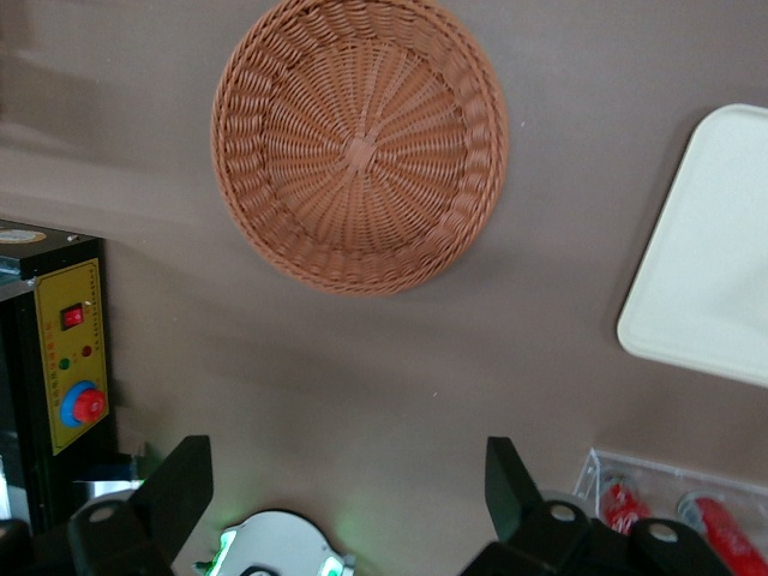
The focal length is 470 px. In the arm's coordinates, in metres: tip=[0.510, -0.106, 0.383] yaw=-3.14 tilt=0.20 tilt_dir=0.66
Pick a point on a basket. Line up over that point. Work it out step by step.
Basket: at (358, 131)
Spot straight below the gripper: (425, 251)
Gap right in the picture ~ -0.074 m
Gap up in the picture ~ 0.122 m
Picture right, in the arm's axes = (cos(yaw), sin(yaw)) = (cos(-3.14), sin(-3.14)) = (-1.000, -0.002)
Picture up, in the arm's axes = (-sin(yaw), cos(yaw)) = (0.002, -1.000)
Move = gap right * picture right + gap up * picture up = -0.074 * (-1.000, -0.002) + 0.122 * (0.002, -1.000) = (0.074, -0.122) m
Target = tip + move = (0.510, -0.106) + (0.074, -0.122) = (0.584, -0.228) m
Distance to move = sqrt(0.074**2 + (-0.122)**2) = 0.143 m
Lined up to begin with (within 0.02 m)? 0.143 >= 0.02, so no
